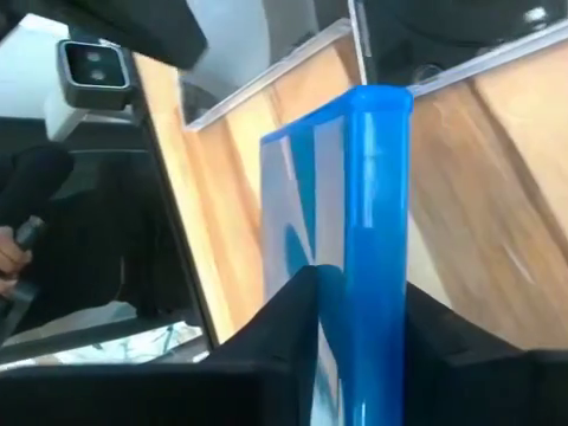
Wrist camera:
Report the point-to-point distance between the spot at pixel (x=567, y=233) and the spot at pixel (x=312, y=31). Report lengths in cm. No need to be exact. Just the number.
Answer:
13
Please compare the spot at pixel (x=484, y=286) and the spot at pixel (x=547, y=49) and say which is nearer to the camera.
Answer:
spot at pixel (x=547, y=49)
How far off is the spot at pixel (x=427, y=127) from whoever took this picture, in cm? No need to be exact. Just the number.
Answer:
14
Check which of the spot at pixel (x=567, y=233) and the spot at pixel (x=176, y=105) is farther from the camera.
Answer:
spot at pixel (x=176, y=105)
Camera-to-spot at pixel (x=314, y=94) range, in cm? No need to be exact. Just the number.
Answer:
18
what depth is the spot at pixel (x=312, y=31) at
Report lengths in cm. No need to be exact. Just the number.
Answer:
17
